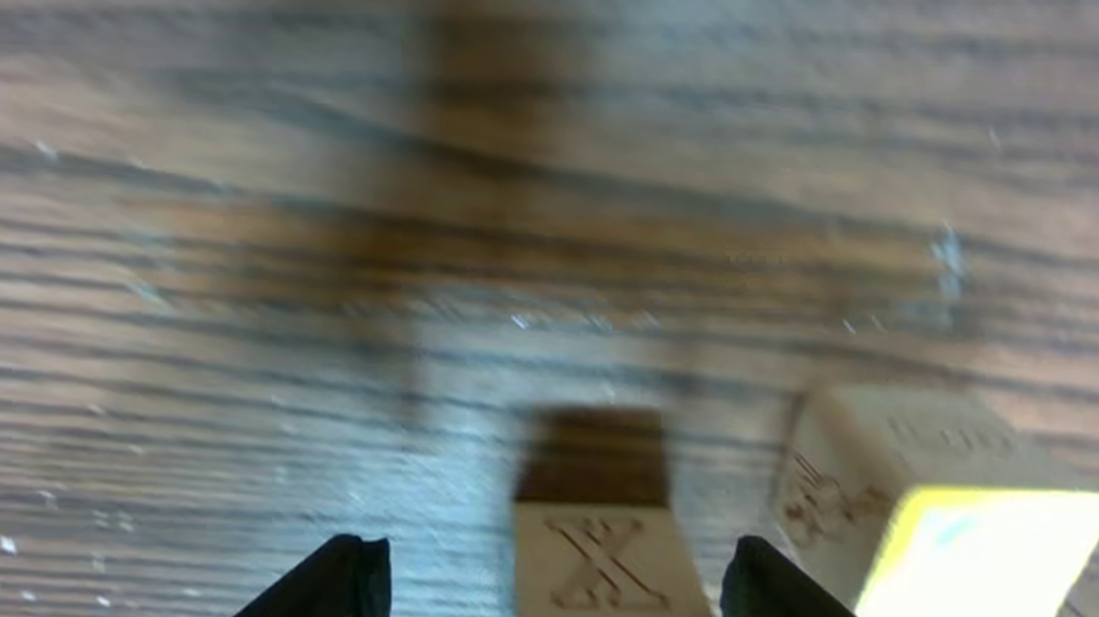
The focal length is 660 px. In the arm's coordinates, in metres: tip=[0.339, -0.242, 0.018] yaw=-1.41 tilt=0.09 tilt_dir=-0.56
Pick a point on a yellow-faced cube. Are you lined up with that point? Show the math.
Yellow-faced cube: pixel (980, 553)
Where the gripper would land: (520, 473)
Gap right in the image ≈ 0.064 m
Gap up in the image ≈ 0.006 m (measured parallel to the ground, though from here the point appears below the landing spot)
Image right, in the arm's axes = (cos(yaw), sin(yaw)) = (cos(-1.41), sin(-1.41)) = (0.160, -0.987)
Image up, in the arm's axes = (-sin(yaw), cos(yaw)) = (0.987, 0.160)
Move = gap right · image right + gap up · image up = 0.064 · (0.160, -0.987) + 0.006 · (0.987, 0.160) = (0.016, -0.062) m
Target = tip + move = (0.339, -0.242) + (0.016, -0.062) = (0.355, -0.304) m
Length of the move = √(0.016² + (-0.062)²) = 0.064 m
Lined up (within 0.02 m)? 0.064 ≥ 0.02, so no
